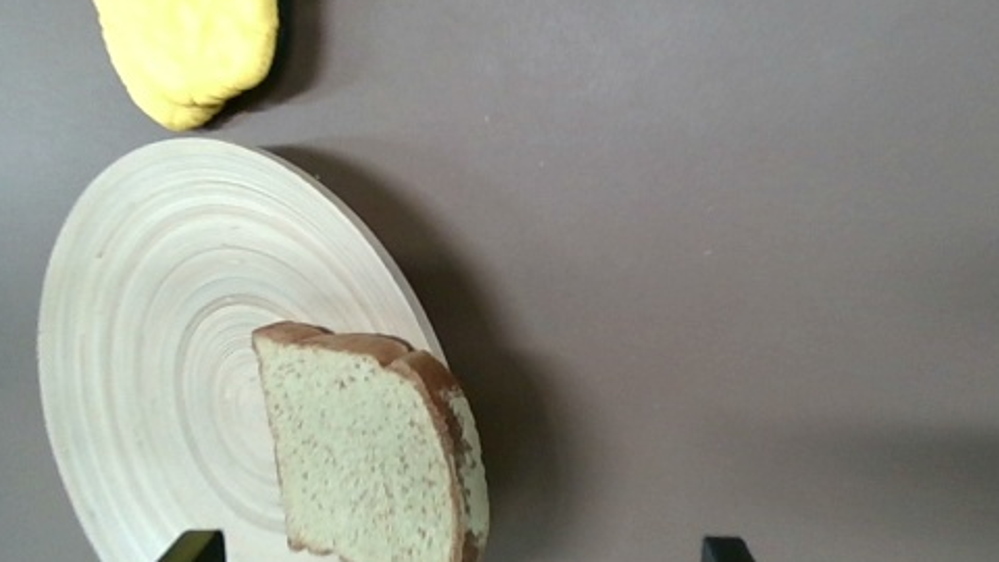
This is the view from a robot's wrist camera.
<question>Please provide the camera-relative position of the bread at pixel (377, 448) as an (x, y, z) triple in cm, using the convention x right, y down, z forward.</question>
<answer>-6.2, 8.1, 34.4</answer>
